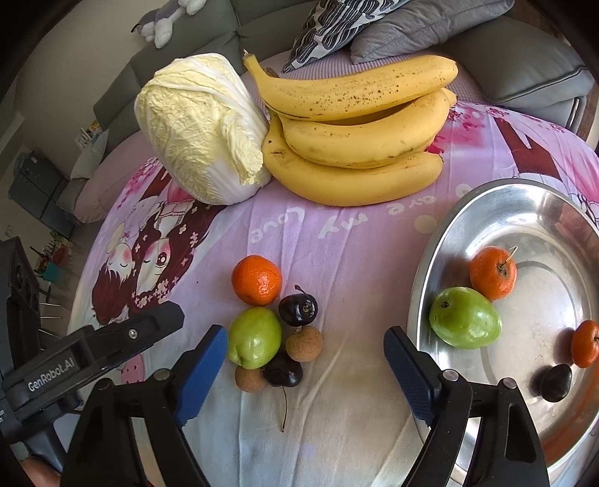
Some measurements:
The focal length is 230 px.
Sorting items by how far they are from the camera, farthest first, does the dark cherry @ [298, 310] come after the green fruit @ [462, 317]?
no

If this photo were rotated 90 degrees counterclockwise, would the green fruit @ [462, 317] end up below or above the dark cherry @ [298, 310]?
above

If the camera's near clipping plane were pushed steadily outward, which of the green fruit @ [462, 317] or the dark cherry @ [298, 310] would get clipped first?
the green fruit

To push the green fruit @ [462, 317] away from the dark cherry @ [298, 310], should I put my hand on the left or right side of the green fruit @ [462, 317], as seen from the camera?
left

